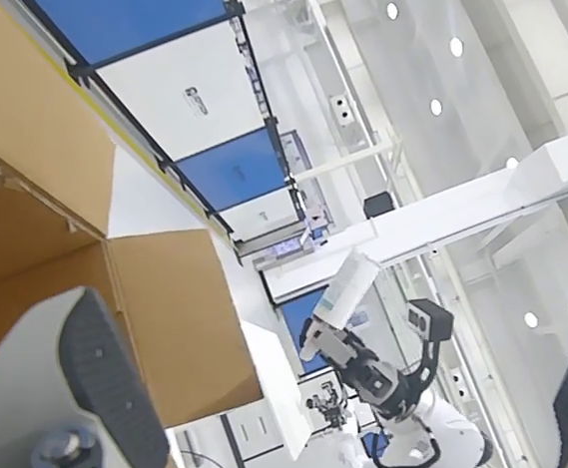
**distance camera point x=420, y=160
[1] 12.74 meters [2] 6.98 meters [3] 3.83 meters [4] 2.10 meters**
[2]

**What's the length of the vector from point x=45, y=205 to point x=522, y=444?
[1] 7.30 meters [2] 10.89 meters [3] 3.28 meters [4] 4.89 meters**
[1]

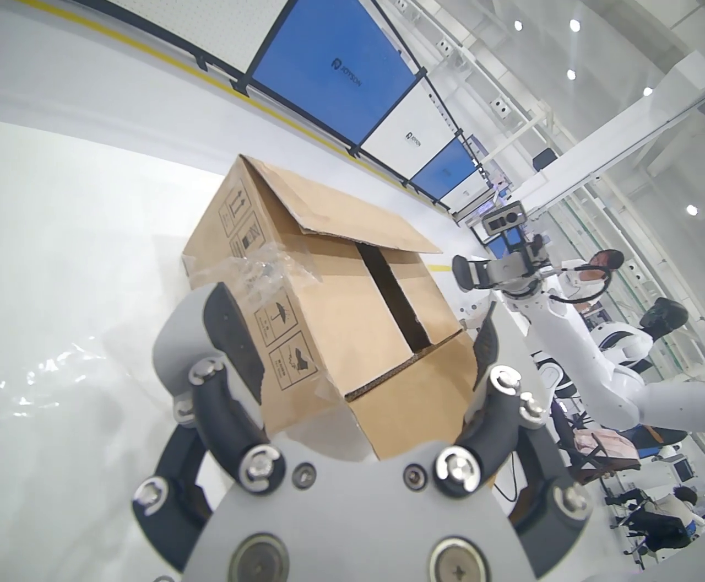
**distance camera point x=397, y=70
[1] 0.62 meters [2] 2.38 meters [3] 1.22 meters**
[2]

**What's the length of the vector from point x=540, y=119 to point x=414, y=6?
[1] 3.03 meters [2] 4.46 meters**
[1]

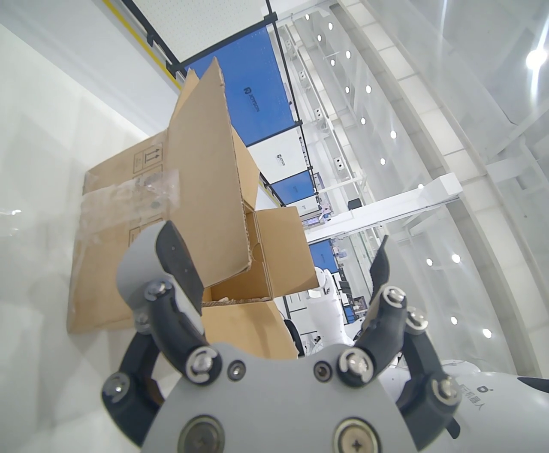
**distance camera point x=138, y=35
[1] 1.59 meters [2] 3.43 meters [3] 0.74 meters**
[1]

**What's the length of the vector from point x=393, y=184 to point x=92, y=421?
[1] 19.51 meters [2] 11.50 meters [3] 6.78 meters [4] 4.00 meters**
[3]

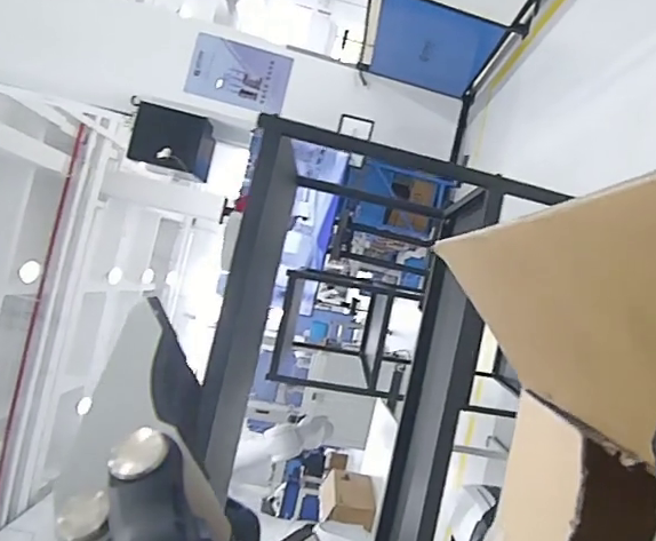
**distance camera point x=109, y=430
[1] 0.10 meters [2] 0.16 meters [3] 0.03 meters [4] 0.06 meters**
[1]

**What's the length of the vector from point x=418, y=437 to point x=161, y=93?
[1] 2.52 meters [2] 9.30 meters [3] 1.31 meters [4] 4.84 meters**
[1]

